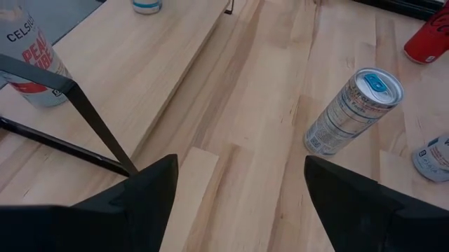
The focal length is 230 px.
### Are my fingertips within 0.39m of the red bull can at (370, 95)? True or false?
True.

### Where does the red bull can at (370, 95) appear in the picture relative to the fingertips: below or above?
Above.

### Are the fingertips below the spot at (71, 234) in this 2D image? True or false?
False.

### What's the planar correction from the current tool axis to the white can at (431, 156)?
Right by 0.283m and down by 0.093m.

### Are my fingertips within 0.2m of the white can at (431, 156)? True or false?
False.

